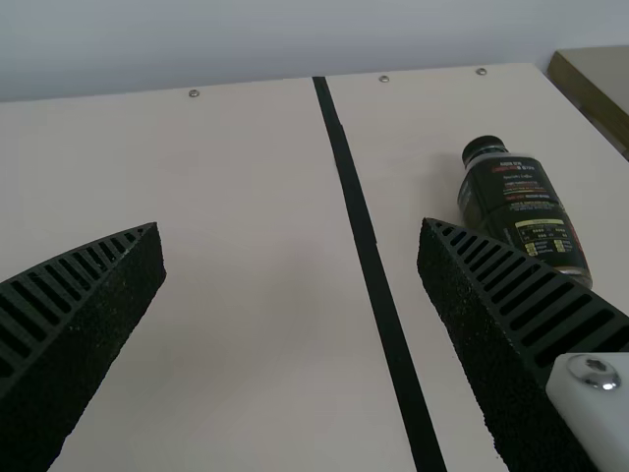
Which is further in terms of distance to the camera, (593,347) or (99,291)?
(99,291)

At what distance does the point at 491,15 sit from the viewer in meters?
0.551

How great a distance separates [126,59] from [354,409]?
1.738 feet

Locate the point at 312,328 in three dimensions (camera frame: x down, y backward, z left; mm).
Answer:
(73, -303, 3)

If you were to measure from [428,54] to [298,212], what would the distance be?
0.373 m

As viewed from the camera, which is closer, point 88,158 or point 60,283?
point 60,283

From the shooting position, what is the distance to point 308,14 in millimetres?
518

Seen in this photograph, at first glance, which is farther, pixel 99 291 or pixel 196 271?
pixel 196 271

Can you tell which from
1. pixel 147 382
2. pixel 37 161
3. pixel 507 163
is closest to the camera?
pixel 147 382

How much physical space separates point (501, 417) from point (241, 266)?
0.925 ft

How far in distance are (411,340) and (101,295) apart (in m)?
0.251

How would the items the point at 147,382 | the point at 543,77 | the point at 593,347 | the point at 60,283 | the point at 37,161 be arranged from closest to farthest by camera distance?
the point at 593,347 → the point at 60,283 → the point at 147,382 → the point at 37,161 → the point at 543,77

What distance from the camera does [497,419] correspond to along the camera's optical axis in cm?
7.8

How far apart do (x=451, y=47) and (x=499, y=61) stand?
3.56 inches

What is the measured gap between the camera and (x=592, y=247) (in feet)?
1.144

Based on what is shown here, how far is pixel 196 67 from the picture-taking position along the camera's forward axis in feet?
1.798

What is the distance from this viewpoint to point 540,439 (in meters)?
0.064

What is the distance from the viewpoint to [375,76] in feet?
1.733

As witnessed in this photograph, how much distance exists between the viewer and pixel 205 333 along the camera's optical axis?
30.1 centimetres

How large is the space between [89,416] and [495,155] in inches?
14.57

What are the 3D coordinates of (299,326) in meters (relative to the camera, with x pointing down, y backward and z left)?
(0.072, -0.304, 0.013)

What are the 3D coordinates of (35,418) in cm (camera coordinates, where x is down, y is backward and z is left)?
(3.3, -6.8, 5.0)

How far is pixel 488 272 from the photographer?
0.091m
